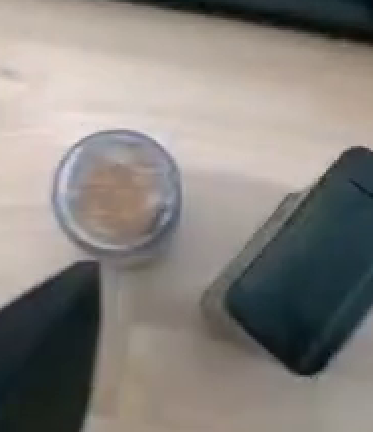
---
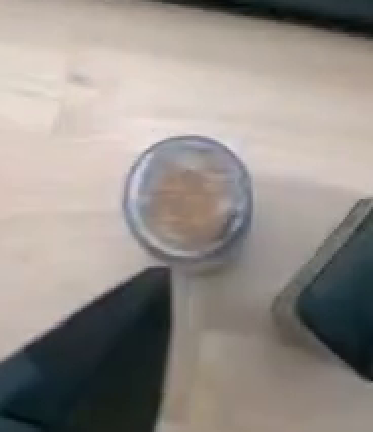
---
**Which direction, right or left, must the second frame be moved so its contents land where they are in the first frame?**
left

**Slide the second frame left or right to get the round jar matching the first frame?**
left

